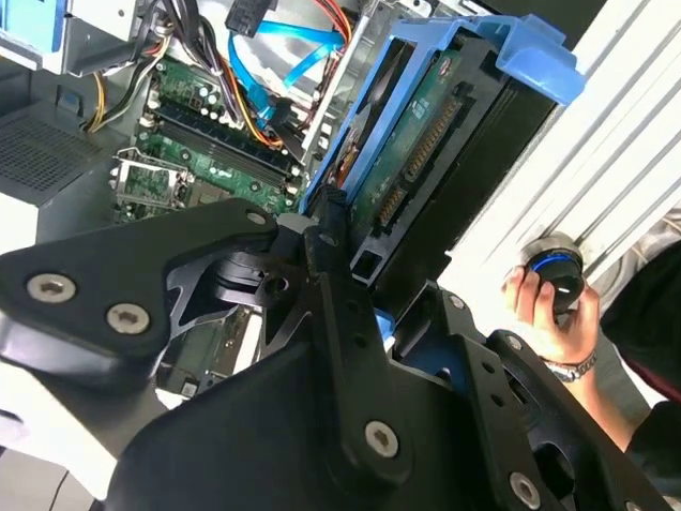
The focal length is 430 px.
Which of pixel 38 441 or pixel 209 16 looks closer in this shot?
pixel 38 441

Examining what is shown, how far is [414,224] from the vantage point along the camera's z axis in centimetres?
11.5

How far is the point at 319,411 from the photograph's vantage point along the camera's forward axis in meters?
0.070

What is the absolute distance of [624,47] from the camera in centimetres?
37.3

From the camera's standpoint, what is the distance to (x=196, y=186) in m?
0.442

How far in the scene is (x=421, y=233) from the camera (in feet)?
0.379

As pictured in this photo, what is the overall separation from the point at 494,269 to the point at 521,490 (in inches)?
18.63

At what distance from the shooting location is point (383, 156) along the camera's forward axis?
0.439 feet

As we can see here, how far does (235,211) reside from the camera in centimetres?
10.8

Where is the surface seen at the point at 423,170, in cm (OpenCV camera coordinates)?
(2.1, -2.2, 11.0)

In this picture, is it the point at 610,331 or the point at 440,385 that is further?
the point at 610,331

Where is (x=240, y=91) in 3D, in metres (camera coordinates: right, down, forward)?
(-0.080, -0.132, 0.339)

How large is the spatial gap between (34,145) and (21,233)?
0.086 meters

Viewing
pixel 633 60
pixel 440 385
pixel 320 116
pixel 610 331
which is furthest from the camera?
pixel 610 331

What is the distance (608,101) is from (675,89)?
5.7cm

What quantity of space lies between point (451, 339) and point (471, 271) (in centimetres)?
43.1

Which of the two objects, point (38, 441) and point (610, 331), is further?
point (610, 331)

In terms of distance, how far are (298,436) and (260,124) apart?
1.108ft

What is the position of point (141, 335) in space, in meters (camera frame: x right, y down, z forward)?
(-0.031, 0.012, 0.065)

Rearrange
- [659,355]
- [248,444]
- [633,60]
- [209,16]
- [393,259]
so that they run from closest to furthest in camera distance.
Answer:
1. [248,444]
2. [393,259]
3. [209,16]
4. [633,60]
5. [659,355]

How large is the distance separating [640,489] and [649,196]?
1.533ft

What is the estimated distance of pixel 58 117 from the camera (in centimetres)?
39.9

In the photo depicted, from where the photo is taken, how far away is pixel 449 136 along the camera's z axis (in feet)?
0.343
